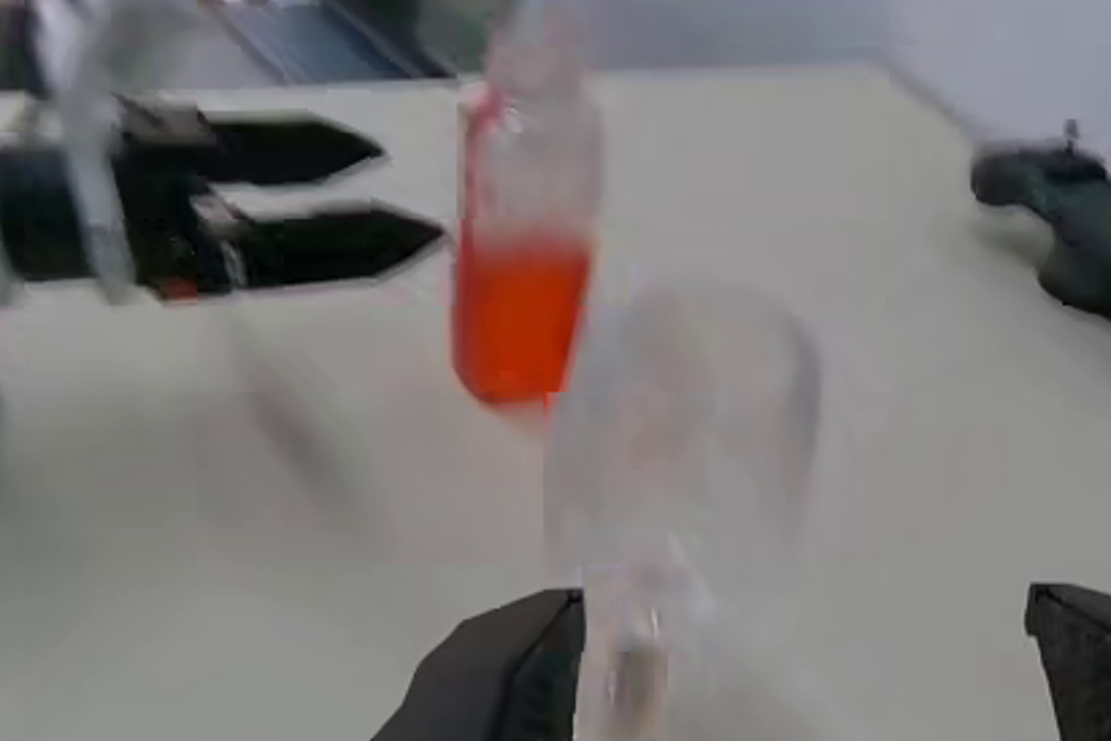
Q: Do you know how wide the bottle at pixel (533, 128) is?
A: Approximately 0.058 m.
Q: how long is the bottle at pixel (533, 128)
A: Best guess, 0.155 m.
